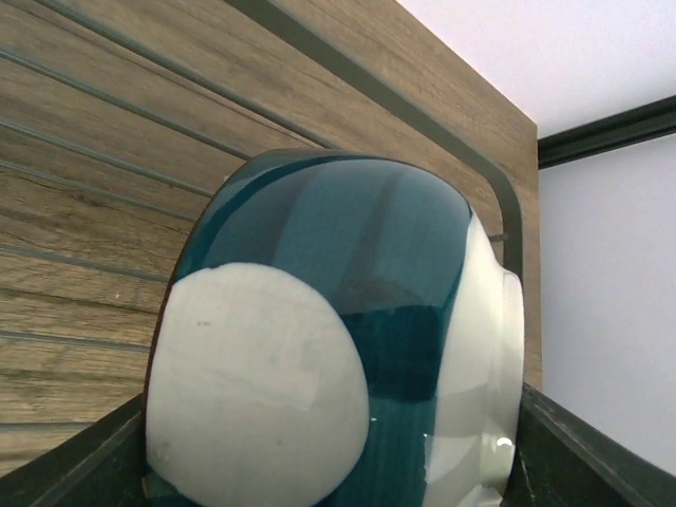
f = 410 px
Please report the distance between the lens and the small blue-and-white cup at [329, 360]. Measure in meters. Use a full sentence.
Relative to the camera, the small blue-and-white cup at [329, 360] sits at a depth of 0.06 meters.
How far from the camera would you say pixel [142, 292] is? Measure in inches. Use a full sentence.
The range from the camera to pixel [142, 292] is 8 inches.
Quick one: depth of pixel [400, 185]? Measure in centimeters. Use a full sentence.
In this image, the depth of pixel [400, 185] is roughly 8 centimeters.
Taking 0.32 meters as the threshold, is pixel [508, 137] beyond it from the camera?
yes
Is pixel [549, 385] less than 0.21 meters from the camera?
no
